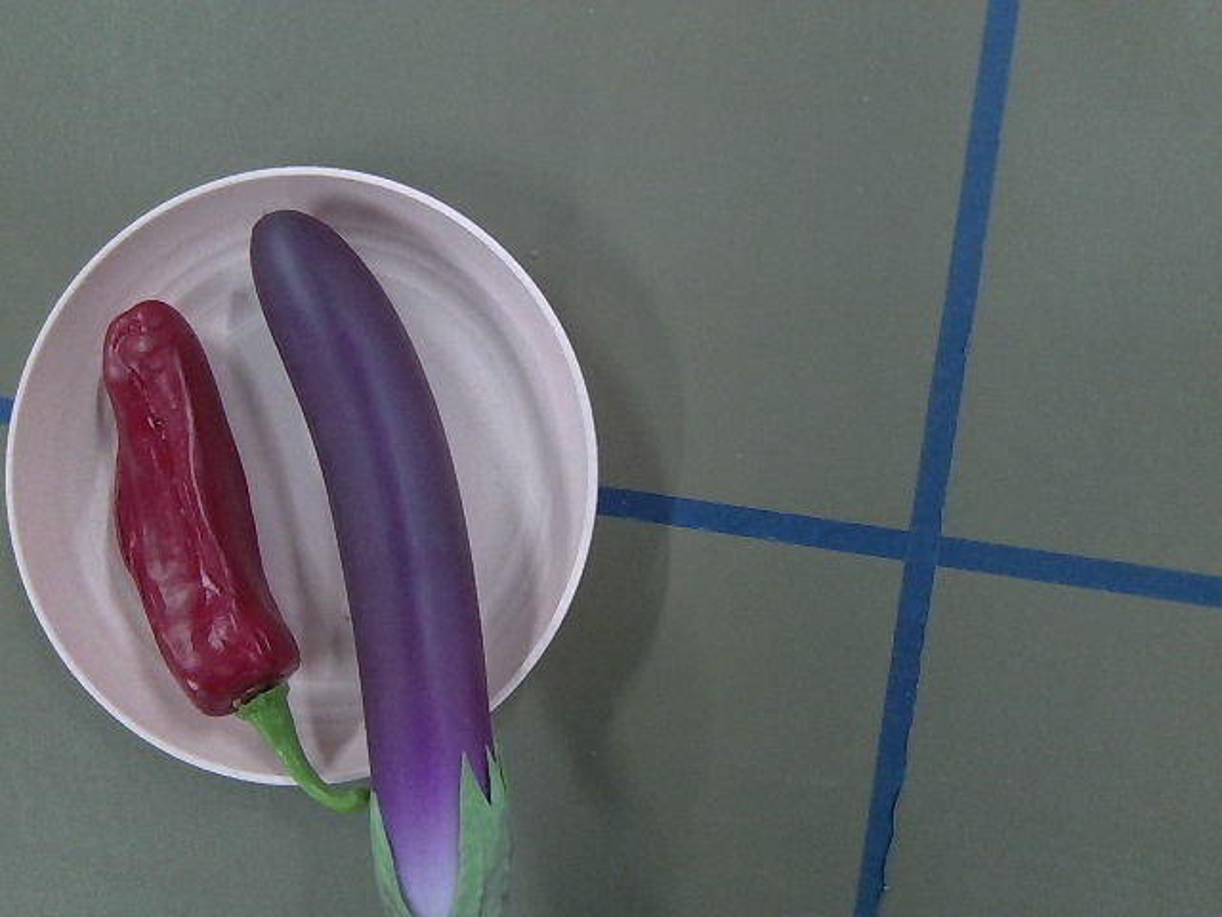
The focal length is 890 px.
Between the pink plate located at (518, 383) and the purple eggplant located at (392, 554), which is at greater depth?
the pink plate
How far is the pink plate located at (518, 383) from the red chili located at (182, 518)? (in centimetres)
approximately 11.5 cm
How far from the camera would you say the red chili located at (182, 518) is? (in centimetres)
approximately 28.1 cm
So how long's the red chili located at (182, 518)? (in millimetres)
approximately 133 mm
